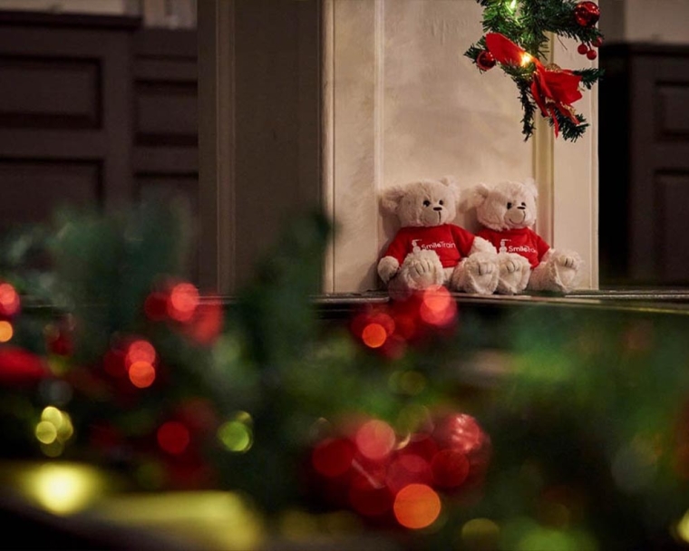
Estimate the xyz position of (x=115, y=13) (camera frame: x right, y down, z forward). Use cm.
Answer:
(-111, -127, 1109)

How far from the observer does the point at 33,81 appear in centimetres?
1073

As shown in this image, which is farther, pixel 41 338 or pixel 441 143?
pixel 441 143

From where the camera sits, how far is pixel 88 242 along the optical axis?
821 mm

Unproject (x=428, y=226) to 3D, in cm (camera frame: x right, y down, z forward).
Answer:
(27, -16, 727)

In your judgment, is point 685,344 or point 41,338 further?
point 41,338

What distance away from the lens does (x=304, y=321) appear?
79cm

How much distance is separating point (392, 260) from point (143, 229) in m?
6.31

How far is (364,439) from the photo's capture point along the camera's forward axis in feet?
2.40

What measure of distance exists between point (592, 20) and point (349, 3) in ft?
2.82

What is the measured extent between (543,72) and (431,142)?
81 centimetres

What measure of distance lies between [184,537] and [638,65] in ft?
32.9

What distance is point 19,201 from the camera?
10.6m

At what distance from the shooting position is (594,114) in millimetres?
7992

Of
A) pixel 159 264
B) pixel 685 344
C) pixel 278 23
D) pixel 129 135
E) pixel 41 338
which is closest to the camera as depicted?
pixel 685 344

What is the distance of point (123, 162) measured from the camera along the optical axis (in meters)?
11.1

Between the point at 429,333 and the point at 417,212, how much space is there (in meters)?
6.30

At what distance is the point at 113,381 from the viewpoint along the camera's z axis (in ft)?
2.71

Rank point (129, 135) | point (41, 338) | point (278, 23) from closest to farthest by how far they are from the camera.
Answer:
1. point (41, 338)
2. point (278, 23)
3. point (129, 135)

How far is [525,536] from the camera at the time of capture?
64 cm

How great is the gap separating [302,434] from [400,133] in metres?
6.89

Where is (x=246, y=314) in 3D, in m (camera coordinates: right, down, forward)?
(-0.04, 0.01, 0.84)

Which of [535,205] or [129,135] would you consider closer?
[535,205]
